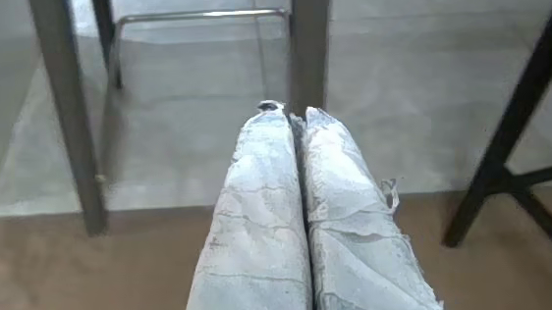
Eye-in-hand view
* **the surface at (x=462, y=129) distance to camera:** 125 cm
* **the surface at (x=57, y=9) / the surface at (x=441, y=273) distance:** 67 cm
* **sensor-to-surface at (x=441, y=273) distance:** 99 cm
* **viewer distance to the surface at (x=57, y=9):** 76 cm
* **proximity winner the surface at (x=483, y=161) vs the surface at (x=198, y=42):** the surface at (x=483, y=161)
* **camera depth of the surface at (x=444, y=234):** 103 cm
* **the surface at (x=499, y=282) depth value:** 98 cm
